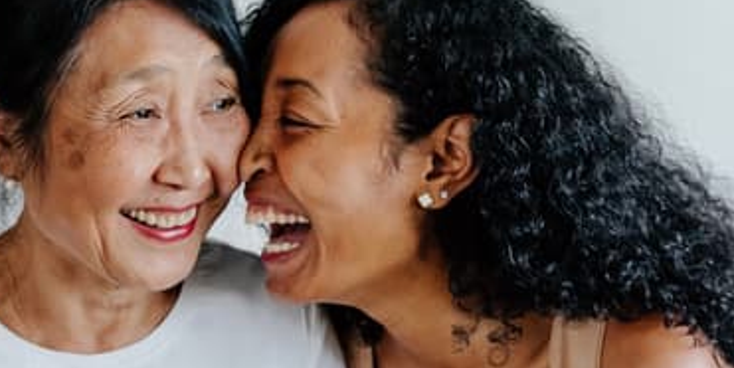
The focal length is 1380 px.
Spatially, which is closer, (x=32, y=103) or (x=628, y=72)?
(x=32, y=103)

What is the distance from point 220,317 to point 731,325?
525 mm

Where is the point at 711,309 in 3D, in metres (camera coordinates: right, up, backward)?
(0.35, -0.13, -1.38)

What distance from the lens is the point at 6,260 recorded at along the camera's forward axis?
4.58 ft

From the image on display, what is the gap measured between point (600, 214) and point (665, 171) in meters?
0.15

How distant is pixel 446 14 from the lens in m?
1.36

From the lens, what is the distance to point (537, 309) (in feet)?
4.50

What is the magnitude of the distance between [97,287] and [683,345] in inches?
22.9

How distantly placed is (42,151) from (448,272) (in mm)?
418

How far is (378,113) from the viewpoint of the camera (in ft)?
4.37

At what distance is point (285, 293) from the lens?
1364mm

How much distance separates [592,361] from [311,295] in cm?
29

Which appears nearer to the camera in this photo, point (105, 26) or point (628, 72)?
point (105, 26)

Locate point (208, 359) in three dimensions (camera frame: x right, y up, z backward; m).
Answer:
(-0.16, -0.18, -1.42)

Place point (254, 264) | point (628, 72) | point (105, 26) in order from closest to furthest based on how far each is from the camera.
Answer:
point (105, 26)
point (254, 264)
point (628, 72)

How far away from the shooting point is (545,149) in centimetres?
135

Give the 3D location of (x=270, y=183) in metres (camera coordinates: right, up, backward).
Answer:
(-0.09, 0.00, -1.34)

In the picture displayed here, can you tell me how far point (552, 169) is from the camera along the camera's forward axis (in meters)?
1.35

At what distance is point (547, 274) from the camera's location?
1.35 m

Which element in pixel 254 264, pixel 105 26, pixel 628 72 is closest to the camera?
pixel 105 26

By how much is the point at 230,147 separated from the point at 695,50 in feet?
2.87

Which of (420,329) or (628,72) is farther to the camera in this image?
(628,72)

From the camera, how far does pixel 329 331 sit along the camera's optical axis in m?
1.53
